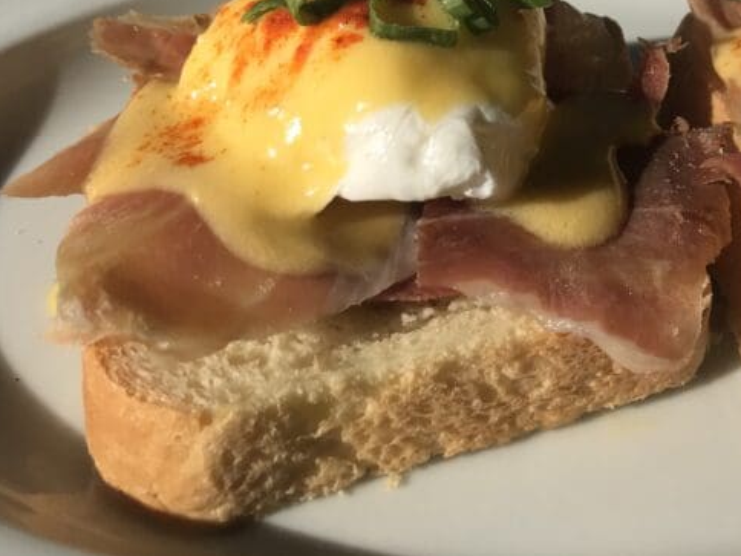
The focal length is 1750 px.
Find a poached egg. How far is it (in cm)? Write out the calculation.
Position in the image: (340, 117)
Opposite edges: (89, 183), (541, 63)
Apparent size = √((541 - 89)² + (183 - 63)²) = 468 px
True size ≈ 8.1 cm
Distance from the camera = focal length · true size / apparent size = 1750 · 8.1 / 468 = 30.3 cm
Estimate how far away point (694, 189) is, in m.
0.329
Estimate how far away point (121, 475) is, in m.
0.299
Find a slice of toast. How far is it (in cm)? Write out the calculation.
Position in the image: (336, 403)
Opposite edges: (88, 437), (703, 351)
Apparent size = √((703 - 88)² + (437 - 351)²) = 621 px
True size ≈ 10.9 cm
Distance from the camera = focal length · true size / apparent size = 1750 · 10.9 / 621 = 30.7 cm
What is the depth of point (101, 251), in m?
0.297
